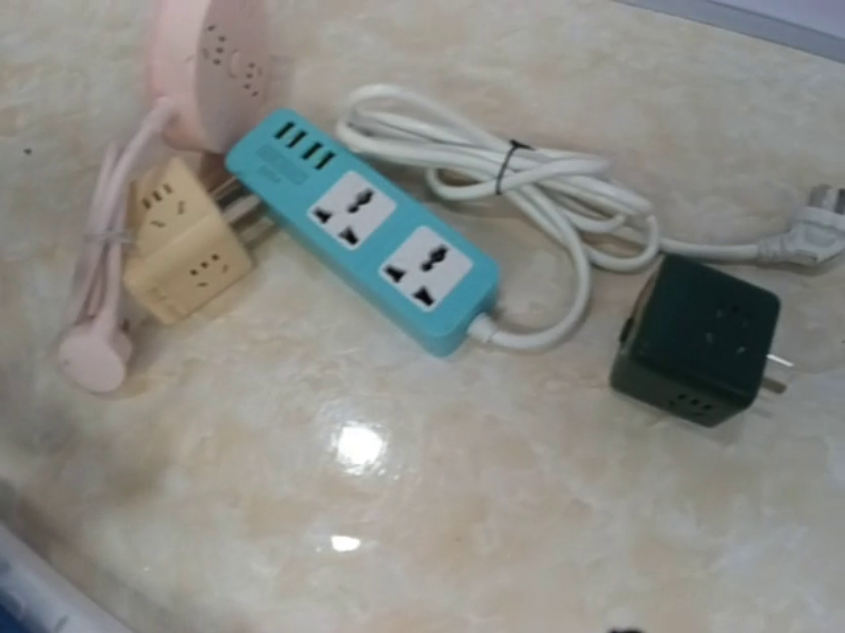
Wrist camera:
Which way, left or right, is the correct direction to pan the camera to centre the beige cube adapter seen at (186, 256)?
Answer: left
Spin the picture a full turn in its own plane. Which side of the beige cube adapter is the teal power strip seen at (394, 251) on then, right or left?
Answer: right
